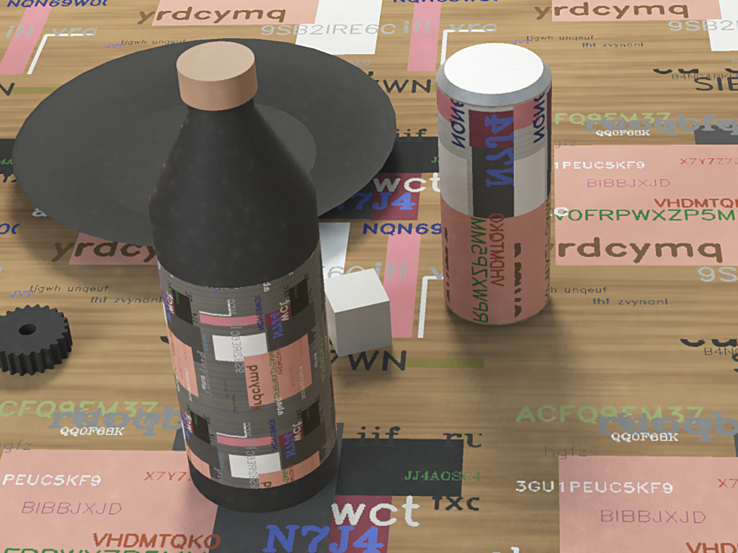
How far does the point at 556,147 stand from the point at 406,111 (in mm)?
95

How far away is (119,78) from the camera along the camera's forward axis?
1.06 m

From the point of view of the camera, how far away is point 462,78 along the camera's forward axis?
806mm

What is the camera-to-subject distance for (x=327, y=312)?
2.838 ft

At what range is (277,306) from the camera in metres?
0.72

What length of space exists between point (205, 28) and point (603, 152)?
0.942 ft

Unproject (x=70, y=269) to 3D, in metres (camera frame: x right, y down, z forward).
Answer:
(-0.157, -0.004, 0.932)

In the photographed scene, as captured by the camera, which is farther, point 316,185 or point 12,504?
point 316,185

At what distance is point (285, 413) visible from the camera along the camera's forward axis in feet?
2.46

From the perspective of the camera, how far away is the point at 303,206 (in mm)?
706

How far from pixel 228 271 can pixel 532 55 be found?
20.3 cm

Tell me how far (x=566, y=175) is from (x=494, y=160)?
0.17m

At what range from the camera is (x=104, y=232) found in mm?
925

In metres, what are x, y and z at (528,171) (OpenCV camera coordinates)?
(0.074, -0.048, 0.819)

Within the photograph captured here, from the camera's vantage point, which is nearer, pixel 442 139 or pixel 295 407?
pixel 295 407

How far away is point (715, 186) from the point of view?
37.82 inches

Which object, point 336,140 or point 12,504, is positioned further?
point 336,140
